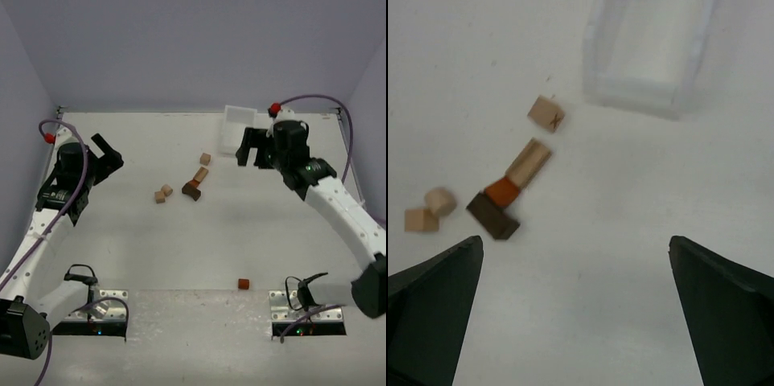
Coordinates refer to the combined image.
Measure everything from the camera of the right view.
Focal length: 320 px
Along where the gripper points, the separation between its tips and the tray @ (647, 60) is 11 inches.
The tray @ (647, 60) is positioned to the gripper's right.
